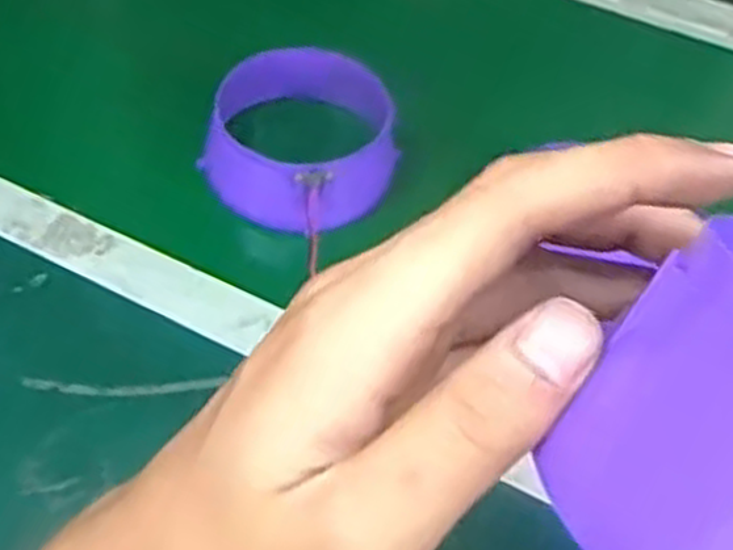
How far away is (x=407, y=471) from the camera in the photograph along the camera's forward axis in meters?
0.18

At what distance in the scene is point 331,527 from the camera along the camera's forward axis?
0.588 feet

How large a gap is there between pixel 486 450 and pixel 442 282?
3.2cm

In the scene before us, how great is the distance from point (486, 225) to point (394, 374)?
33 millimetres

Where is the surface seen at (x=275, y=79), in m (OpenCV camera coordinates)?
(-0.060, -0.126, 0.624)

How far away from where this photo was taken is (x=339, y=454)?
0.19 m

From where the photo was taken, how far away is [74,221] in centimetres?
58.9

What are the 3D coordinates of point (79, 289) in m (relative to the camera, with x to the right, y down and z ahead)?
(-0.169, 0.008, 0.551)

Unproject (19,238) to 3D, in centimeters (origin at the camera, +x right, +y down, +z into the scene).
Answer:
(-21.4, -2.3, 57.3)

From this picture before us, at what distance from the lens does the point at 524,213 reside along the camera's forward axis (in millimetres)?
186

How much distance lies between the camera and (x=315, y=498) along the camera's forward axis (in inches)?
7.17

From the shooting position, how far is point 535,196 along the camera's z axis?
0.19 m

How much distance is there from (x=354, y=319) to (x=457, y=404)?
0.084 feet

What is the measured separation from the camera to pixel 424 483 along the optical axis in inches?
6.96

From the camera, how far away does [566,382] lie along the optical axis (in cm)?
18.1
